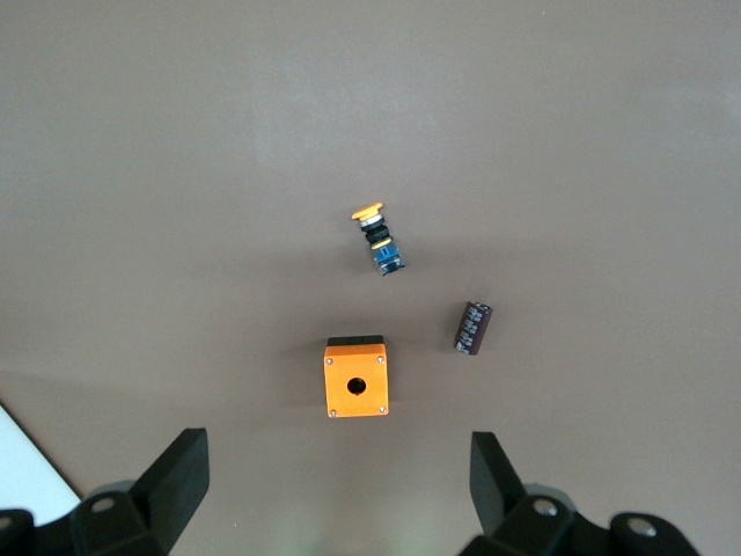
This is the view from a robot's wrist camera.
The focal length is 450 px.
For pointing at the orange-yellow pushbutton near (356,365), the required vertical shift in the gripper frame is down.
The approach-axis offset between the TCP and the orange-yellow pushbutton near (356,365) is 34 cm.
